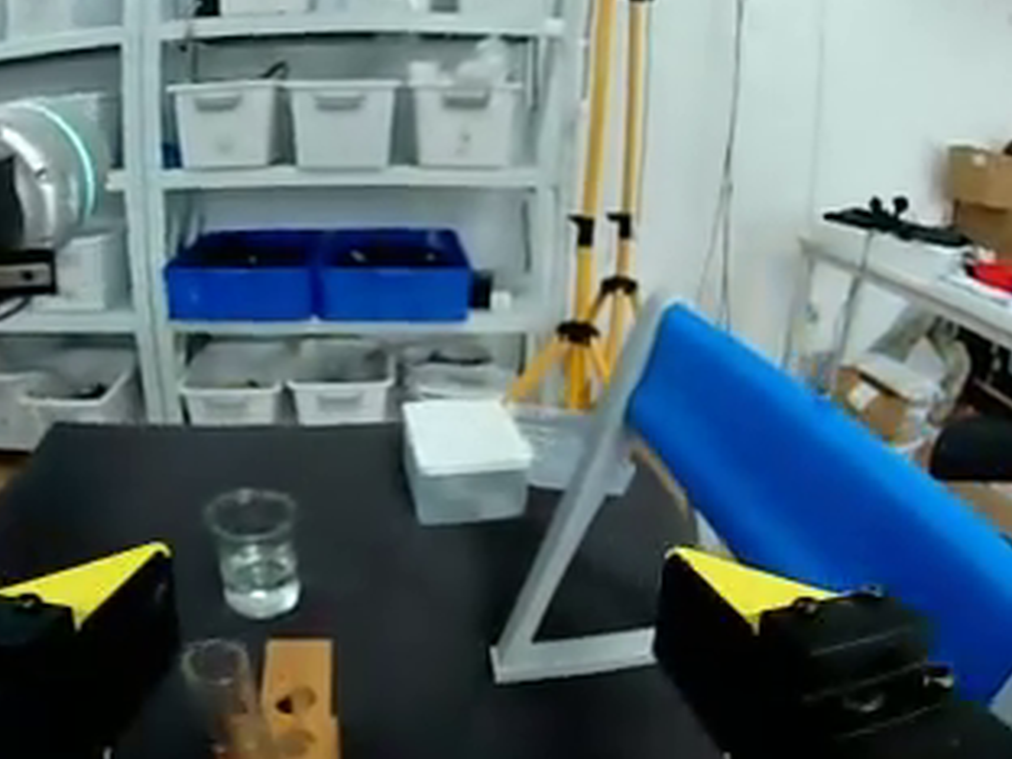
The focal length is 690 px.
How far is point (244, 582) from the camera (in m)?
0.464
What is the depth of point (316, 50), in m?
2.096
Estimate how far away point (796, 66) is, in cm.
235.0
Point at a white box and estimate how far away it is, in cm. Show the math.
Pixel: (338, 111)
Edge pixels: (293, 124), (390, 124)
Size in the image = 390 - 293 = 97 px
Real size: about 25.2 cm
Distance = focal length * real size / size in the image = 690 * 25.2 / 97 = 179.3 cm
